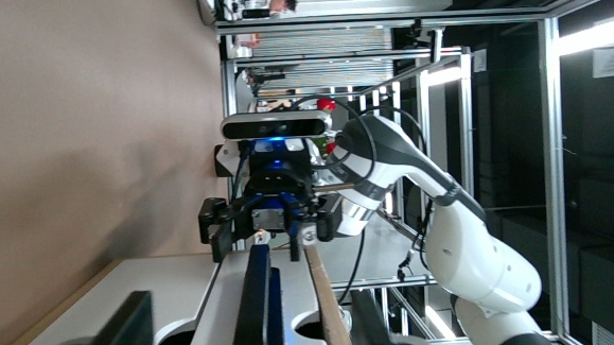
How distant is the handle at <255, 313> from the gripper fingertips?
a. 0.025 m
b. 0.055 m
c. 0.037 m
c
